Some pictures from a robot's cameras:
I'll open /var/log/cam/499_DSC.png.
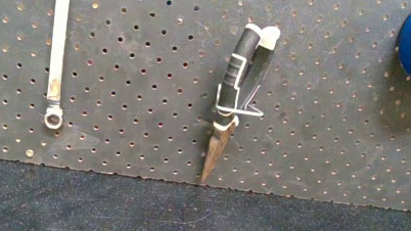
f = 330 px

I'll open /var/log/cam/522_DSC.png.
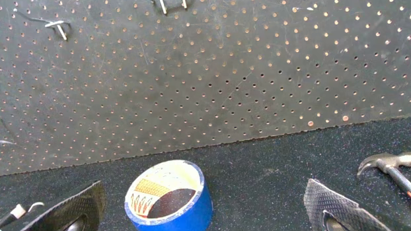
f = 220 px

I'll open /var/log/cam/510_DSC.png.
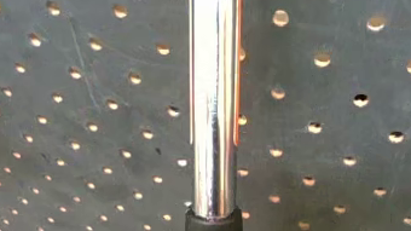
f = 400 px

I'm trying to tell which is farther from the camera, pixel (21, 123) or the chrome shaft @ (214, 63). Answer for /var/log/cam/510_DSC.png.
pixel (21, 123)
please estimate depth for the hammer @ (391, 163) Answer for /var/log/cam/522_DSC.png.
0.245 metres
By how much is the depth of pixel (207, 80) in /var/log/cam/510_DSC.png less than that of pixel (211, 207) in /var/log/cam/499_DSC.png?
0.274 metres
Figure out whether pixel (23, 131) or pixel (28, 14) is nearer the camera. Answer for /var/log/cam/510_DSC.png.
pixel (28, 14)
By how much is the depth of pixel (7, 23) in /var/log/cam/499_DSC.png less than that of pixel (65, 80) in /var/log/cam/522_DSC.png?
0.058 metres
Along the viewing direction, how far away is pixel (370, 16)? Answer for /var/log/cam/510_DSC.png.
0.110 metres
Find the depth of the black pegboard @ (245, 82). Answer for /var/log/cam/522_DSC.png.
0.317 metres
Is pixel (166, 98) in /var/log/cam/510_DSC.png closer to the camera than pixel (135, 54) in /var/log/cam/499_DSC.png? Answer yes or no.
yes
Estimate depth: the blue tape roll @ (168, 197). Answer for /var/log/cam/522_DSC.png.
0.293 metres
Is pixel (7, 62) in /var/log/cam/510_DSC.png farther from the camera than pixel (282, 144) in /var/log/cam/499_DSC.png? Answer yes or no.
no
